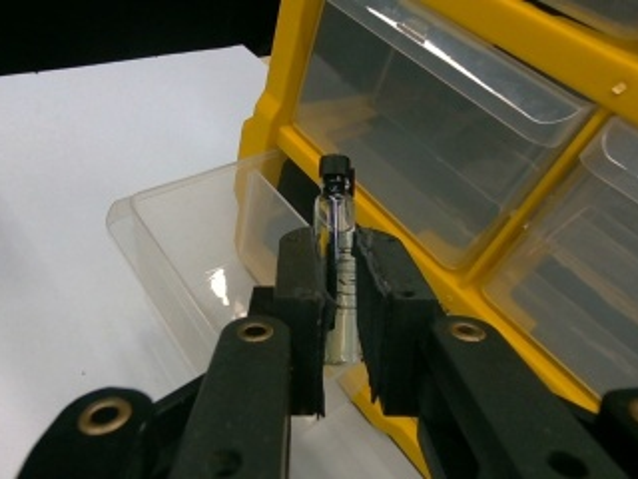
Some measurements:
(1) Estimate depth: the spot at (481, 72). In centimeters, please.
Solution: roughly 13.6 centimeters
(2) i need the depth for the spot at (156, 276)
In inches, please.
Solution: roughly 6.7 inches
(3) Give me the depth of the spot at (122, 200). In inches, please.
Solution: roughly 7.4 inches
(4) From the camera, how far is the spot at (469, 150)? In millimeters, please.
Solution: roughly 159 millimeters
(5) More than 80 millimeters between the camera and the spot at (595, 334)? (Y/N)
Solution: Y
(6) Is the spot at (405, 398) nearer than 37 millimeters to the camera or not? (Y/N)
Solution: N
